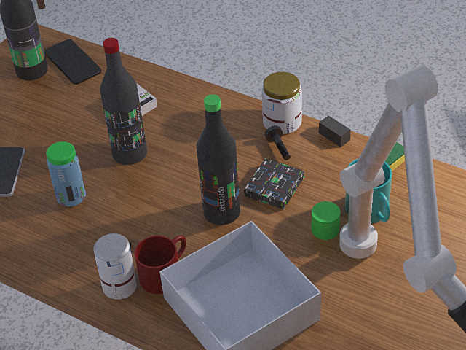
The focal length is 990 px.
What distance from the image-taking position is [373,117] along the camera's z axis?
335.1cm

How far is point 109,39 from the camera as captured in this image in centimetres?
195.4

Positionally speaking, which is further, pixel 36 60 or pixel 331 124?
pixel 36 60

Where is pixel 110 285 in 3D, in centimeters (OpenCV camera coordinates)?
(-22.8, 20.5, 184.9)

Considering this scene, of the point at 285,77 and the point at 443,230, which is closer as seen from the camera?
the point at 443,230

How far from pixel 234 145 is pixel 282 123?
0.936 feet

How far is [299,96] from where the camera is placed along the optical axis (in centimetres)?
212.2

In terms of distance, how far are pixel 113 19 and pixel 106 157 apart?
176.1 centimetres

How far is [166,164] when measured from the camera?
2131 millimetres

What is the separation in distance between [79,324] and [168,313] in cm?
102.4

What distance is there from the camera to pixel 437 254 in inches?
59.86

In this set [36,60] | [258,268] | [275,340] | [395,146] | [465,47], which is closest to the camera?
[275,340]

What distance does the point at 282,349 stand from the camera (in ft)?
5.855

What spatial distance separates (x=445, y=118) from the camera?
3331mm

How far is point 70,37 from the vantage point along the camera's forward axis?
8.072ft

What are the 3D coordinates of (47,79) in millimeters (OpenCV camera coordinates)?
(-438, -226, 2352)

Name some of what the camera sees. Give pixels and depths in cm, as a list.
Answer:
- jar (282, 101): 210.6 cm
- mug (155, 257): 192.6 cm

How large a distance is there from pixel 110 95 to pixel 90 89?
0.329 metres
